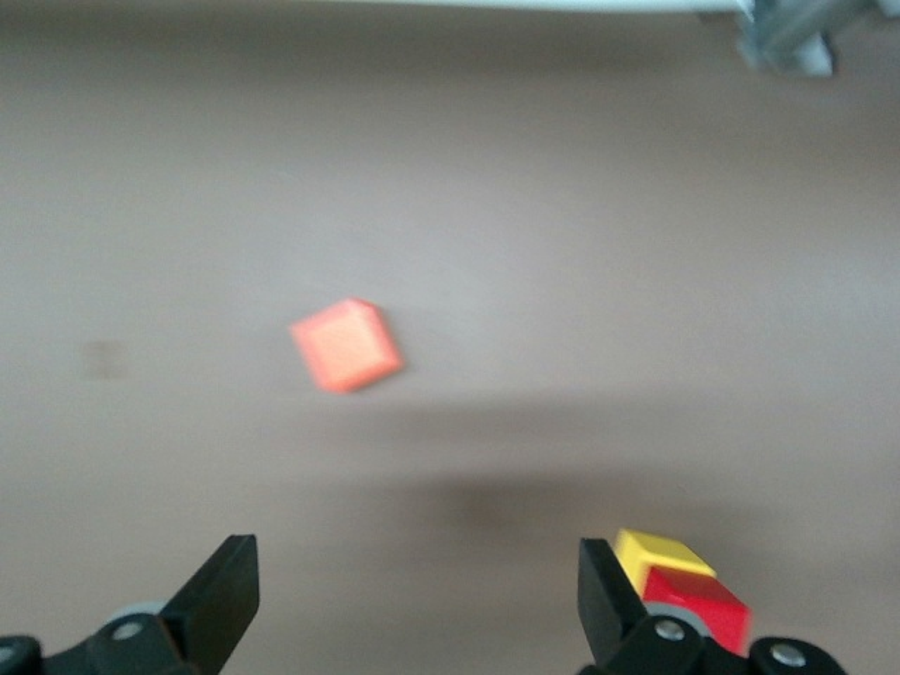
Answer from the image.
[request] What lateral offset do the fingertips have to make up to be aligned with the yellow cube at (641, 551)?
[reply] 14.4 centimeters to the right, more or less.
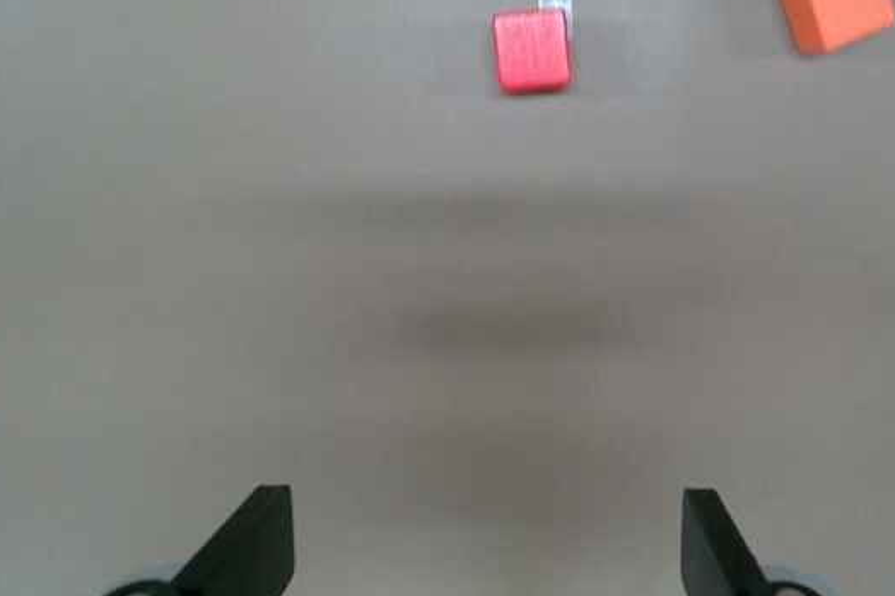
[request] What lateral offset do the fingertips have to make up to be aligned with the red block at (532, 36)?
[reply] 1.0 centimeters to the right, more or less.
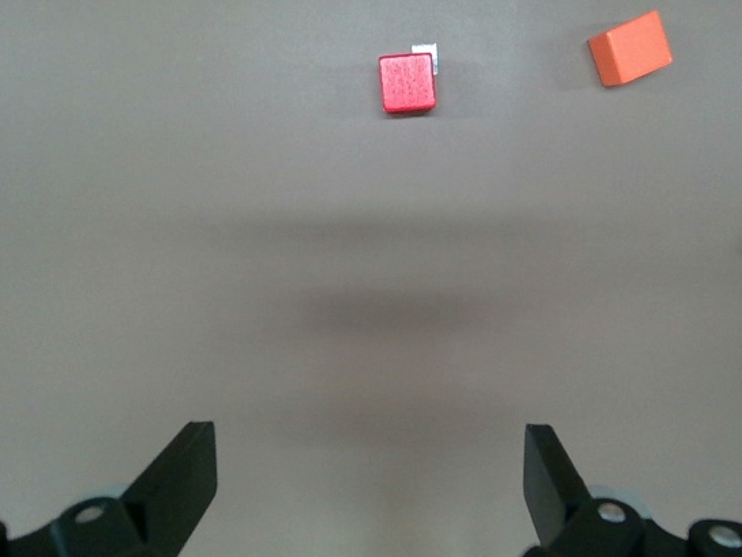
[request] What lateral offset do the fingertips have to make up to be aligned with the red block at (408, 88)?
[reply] 1.3 centimeters to the right, more or less.
